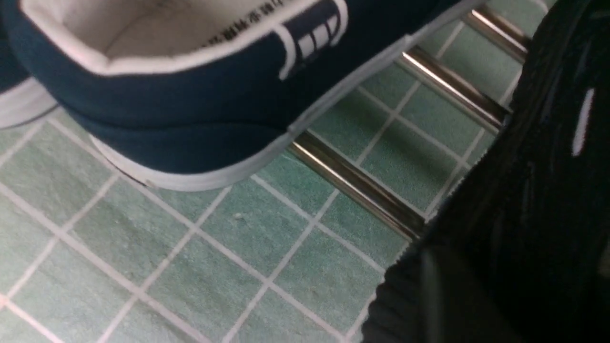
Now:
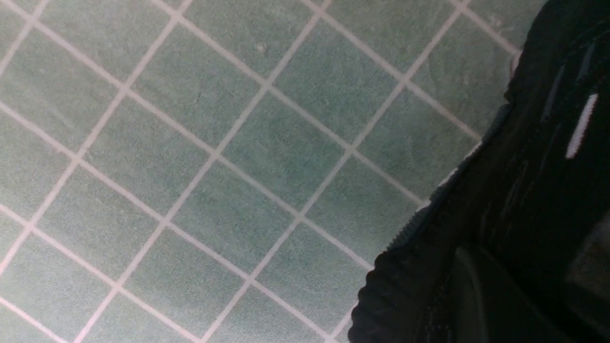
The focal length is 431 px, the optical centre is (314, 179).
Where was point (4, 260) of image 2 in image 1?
out of view
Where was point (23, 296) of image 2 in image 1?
out of view
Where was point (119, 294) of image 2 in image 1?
out of view
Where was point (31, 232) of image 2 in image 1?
out of view
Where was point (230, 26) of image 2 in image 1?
out of view
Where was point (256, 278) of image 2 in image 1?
out of view
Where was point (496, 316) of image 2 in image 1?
on the gripper
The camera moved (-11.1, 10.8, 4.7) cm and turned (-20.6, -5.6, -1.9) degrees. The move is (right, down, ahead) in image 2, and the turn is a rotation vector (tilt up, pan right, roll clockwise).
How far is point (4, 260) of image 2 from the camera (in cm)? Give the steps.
In image 1: out of view, so can't triangulate
Depth ≈ 20.2 cm
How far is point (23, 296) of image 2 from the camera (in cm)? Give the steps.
In image 1: out of view, so can't triangulate
Depth ≈ 20.5 cm
